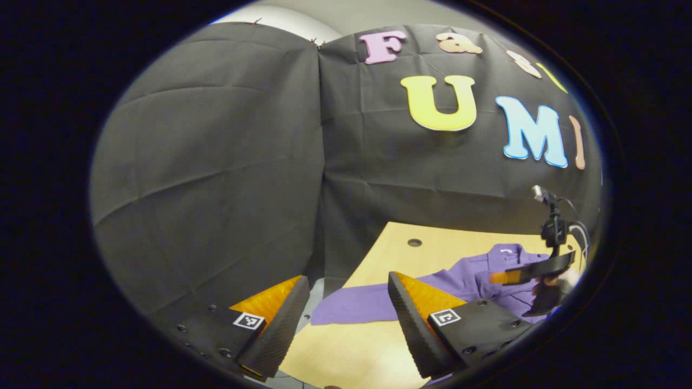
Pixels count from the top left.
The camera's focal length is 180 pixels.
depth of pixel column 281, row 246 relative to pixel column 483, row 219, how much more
21.0 cm
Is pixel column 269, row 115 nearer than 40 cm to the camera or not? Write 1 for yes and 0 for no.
0
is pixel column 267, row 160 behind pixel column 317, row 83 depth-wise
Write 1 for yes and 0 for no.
0
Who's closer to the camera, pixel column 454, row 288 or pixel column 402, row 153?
pixel column 454, row 288
